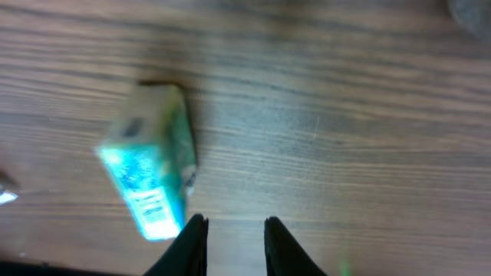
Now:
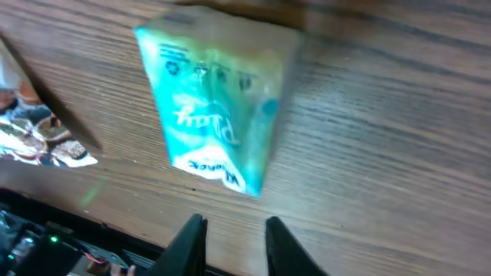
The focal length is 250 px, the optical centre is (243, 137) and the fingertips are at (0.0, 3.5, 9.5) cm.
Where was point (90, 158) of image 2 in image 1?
[9, 194]
